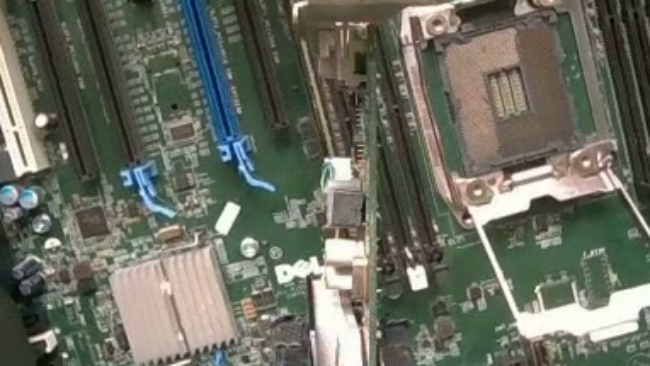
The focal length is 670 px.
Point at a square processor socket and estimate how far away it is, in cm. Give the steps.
Location: (511, 104)
Edges: (493, 27), (524, 164)
Size in the image = sqrt((524 - 493)**2 + (164 - 27)**2) = 140 px
Real size ~ 5.9 cm
Depth = focal length * real size / size in the image = 670 * 5.9 / 140 = 28.2 cm
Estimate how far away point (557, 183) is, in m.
0.274
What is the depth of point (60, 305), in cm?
28.5
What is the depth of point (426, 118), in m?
0.278
